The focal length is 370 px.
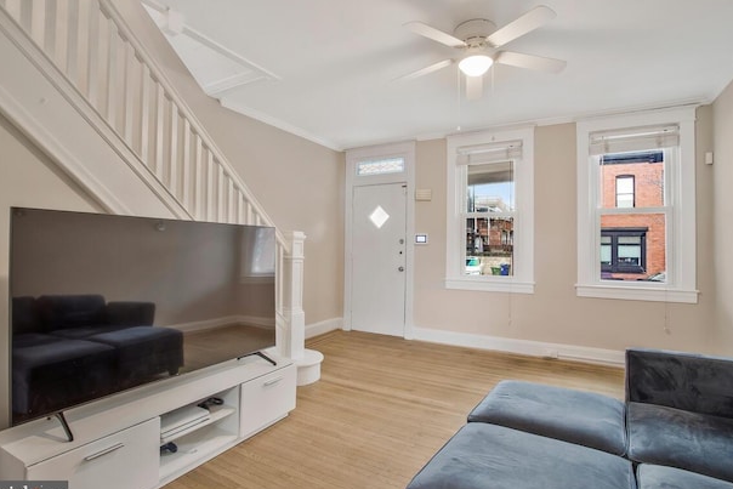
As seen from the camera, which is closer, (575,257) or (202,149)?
(202,149)

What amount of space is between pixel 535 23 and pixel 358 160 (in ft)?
11.2

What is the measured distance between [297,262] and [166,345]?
1.28 meters

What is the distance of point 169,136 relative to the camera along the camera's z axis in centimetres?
297

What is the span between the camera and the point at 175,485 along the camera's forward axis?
6.14ft

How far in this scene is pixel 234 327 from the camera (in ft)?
7.85

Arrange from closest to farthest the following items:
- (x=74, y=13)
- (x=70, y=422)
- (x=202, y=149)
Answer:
(x=70, y=422) → (x=74, y=13) → (x=202, y=149)

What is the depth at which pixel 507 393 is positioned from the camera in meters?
1.95

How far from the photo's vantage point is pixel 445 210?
4525mm

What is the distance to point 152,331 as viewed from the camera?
194 centimetres

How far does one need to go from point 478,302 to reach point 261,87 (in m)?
3.20

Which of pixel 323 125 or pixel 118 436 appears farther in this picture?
pixel 323 125

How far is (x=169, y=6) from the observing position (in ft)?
7.22

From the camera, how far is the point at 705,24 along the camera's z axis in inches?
88.5

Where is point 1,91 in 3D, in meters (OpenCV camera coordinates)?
(-1.71, -0.72, 1.79)

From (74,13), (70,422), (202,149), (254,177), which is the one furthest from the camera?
(254,177)

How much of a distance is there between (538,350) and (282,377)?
284 cm

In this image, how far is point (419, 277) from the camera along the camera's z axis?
4.68 meters

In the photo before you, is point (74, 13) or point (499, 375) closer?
point (74, 13)

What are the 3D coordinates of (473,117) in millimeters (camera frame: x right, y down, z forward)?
(1145, -1352, 3947)

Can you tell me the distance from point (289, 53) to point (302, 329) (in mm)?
2169

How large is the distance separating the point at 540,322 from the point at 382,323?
6.30 feet

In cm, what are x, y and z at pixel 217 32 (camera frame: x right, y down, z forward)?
(-96, -138, 245)
